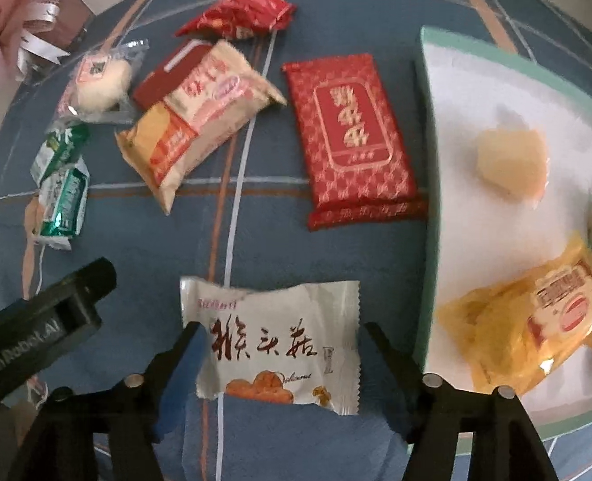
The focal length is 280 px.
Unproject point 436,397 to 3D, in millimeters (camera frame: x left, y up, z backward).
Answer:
(-42, -45, -64)

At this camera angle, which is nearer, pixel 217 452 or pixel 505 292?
pixel 505 292

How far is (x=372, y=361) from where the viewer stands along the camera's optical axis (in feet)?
0.313

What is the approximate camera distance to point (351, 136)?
0.440 ft

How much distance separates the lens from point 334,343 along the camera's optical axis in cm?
12.0

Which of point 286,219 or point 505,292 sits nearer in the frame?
point 505,292

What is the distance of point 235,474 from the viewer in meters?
0.117

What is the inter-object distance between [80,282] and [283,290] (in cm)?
8.8

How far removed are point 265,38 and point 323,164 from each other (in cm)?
12.9

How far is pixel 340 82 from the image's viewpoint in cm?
14.3

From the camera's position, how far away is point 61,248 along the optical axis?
0.479ft

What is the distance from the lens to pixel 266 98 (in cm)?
14.0

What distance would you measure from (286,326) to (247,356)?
0.024 meters

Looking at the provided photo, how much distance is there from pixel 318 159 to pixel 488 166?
0.091 metres

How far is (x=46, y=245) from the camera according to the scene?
17.2 centimetres

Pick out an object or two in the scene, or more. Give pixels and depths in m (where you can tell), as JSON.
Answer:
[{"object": "yellow packet", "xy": [534, 323]}, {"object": "white snack packet", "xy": [275, 340], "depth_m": 0.121}, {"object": "white tray", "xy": [435, 189], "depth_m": 0.111}]

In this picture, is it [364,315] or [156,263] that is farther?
[156,263]

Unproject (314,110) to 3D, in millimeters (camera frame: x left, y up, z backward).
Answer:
(-11, 72, -141)
